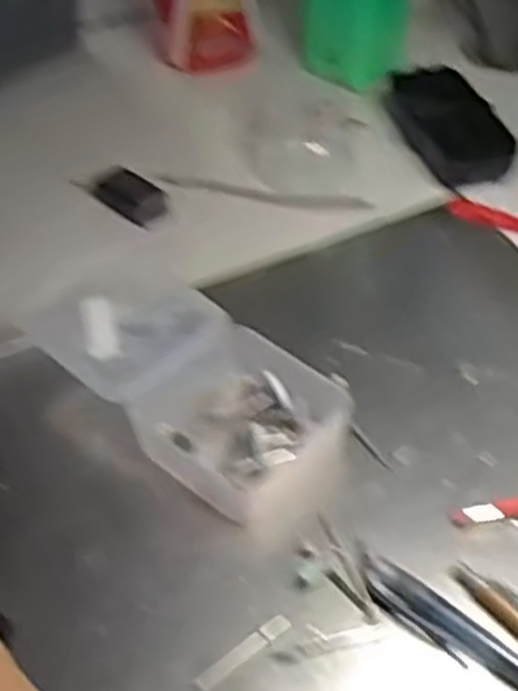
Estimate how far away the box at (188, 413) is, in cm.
40.4
